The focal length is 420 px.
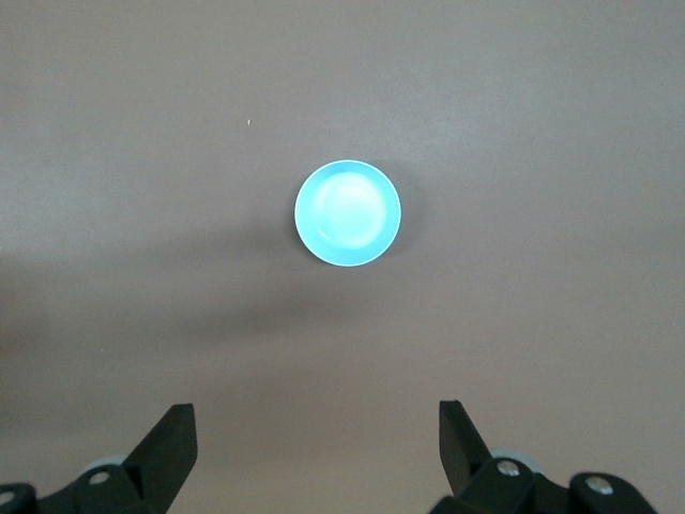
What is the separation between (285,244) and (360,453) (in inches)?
12.17

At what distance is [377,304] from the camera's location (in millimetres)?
533

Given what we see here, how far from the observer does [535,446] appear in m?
0.567

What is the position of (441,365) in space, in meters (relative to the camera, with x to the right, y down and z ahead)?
(0.127, 0.141, 0.547)

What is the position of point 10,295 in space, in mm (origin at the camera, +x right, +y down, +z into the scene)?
(-441, 48, 539)

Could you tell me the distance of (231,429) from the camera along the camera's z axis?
570 millimetres

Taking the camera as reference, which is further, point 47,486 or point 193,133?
point 47,486

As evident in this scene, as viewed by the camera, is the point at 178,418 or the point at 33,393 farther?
the point at 33,393

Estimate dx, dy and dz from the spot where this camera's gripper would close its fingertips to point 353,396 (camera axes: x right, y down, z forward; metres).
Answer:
(0.022, 0.126, 0.394)

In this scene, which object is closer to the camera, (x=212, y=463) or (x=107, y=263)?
(x=107, y=263)

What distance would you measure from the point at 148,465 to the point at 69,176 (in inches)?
20.18

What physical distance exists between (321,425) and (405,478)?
0.142 m

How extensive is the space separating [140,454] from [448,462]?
0.094 metres

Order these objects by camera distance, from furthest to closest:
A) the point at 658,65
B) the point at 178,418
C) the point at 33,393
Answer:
the point at 33,393
the point at 658,65
the point at 178,418

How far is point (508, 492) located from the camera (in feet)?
0.311

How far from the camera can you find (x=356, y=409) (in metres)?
0.561

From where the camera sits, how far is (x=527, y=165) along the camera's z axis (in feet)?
1.626

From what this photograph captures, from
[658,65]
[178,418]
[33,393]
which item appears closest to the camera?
[178,418]

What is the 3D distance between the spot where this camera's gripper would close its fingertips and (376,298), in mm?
371

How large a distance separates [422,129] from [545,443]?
455mm

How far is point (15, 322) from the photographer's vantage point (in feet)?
1.794

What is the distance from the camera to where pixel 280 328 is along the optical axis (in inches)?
21.30

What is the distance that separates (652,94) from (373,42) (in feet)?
1.083

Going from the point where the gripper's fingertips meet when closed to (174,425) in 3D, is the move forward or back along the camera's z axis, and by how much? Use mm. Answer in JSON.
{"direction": "back", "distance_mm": 32}

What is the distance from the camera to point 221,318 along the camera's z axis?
540mm

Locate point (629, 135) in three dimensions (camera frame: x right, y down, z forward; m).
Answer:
(0.337, -0.146, 0.486)

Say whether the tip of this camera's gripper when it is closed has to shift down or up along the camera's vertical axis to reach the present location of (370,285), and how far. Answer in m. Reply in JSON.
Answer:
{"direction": "up", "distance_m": 0.026}
